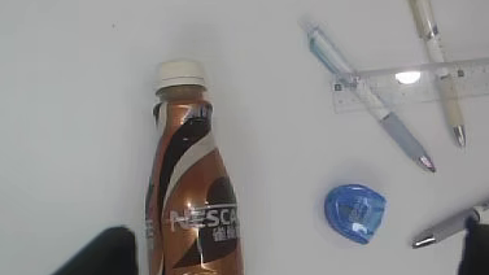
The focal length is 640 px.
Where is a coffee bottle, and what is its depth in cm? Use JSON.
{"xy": [192, 204], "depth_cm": 37.8}
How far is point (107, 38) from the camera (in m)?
0.439
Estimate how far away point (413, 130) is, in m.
0.479
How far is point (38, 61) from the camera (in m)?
0.425
